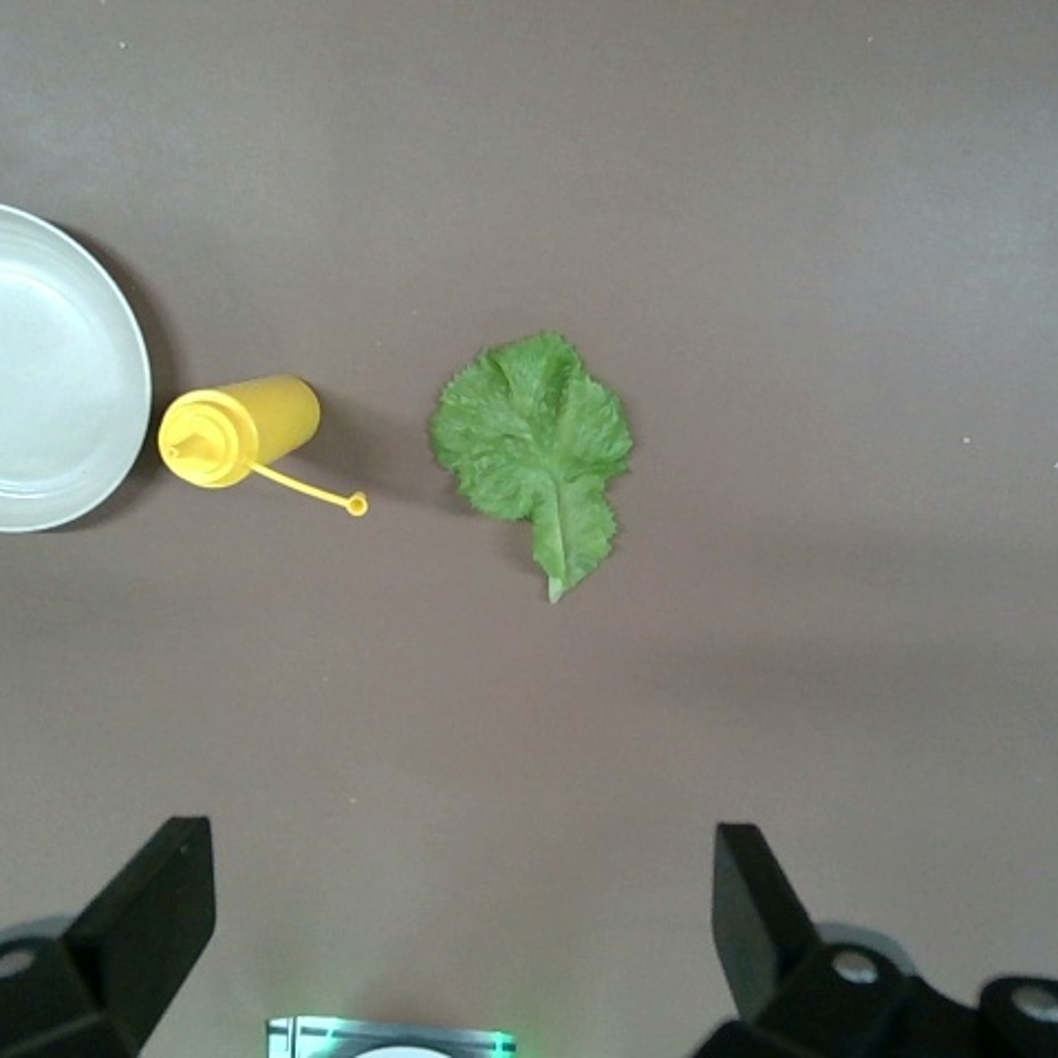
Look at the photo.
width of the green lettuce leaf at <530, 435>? 139 millimetres.
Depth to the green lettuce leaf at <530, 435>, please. 529 millimetres.
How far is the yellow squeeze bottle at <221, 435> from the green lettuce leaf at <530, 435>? 195 millimetres.
